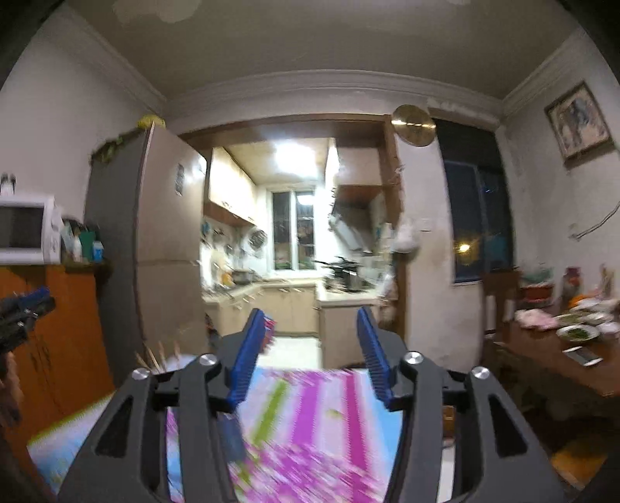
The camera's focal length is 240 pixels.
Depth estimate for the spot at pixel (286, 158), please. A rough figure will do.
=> Roughly 2.7 meters
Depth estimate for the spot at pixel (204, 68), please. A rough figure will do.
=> Roughly 1.2 meters
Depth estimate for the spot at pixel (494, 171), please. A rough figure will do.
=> Roughly 1.6 meters
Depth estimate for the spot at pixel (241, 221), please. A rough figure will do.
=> Roughly 3.2 meters
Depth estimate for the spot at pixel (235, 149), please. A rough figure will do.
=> Roughly 2.4 meters
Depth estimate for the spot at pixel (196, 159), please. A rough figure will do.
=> Roughly 1.3 meters
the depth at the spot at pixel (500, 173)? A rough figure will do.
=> Roughly 1.6 meters
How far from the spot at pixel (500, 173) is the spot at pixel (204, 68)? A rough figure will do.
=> Roughly 2.6 meters
